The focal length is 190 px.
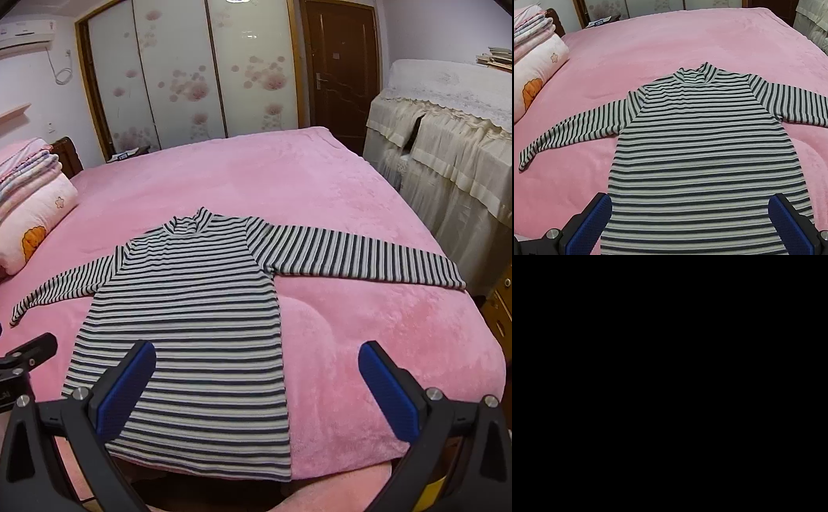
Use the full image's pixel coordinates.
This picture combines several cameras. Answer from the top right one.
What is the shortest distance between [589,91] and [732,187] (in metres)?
0.62

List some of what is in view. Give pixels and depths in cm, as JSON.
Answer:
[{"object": "pink bed", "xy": [689, 40], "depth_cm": 86.0}]

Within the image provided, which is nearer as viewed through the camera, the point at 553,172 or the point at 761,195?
the point at 761,195

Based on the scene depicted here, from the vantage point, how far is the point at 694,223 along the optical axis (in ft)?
1.00

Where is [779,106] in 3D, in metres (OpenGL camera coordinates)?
(0.300, 0.065, -0.454)

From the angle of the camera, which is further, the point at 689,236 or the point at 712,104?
the point at 712,104

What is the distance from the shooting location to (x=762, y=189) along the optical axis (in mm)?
321

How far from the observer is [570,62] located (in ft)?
3.27

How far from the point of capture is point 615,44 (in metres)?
1.03

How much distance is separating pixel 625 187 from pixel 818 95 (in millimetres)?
623

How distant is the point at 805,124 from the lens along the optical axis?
0.40 meters

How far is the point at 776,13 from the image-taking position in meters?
2.21

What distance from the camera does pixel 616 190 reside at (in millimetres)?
373

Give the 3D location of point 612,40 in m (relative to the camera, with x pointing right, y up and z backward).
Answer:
(-0.402, 0.592, -1.114)

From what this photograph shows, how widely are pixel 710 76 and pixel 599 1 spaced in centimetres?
225.4

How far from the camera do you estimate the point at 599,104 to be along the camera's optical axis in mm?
611

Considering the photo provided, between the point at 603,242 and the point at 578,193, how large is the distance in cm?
13.8

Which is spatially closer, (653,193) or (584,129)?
(653,193)
